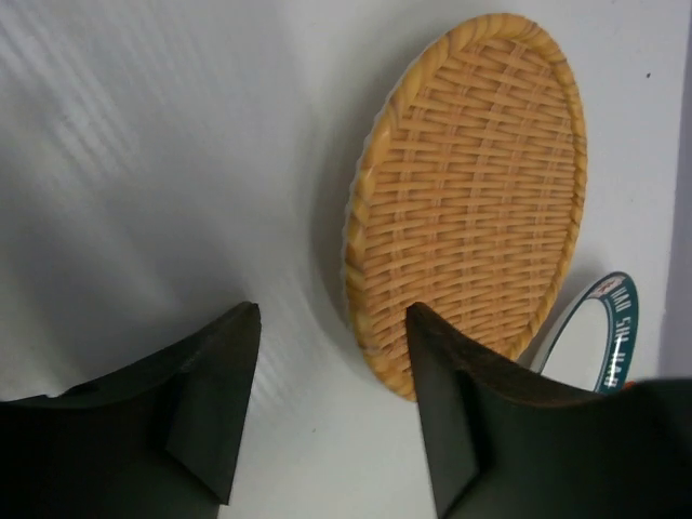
By how much does the camera's distance to the woven tan plate at pixel (x=470, y=195) exceed its distance to the spot at (x=115, y=303)?
Options: 5 cm | 24 cm | 14 cm | 8 cm
Answer: 8 cm
How far does the bench at pixel (x=162, y=130) lie from the point of view of this shot?
Options: 7 cm | 18 cm | 12 cm | 28 cm
Answer: 12 cm
Please determine whether the spot at (x=396, y=484) is closer to the camera than the spot at (x=358, y=29).
Options: Yes | No
Answer: No
